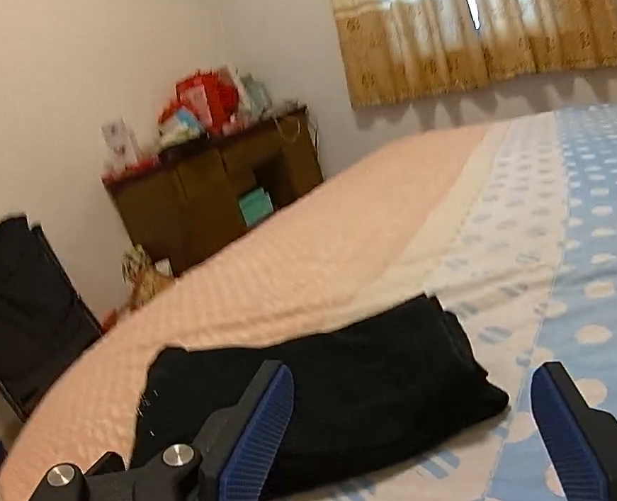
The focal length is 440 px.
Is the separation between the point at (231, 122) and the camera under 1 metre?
No
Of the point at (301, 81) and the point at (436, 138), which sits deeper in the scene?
point at (301, 81)
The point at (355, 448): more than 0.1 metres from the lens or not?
Yes
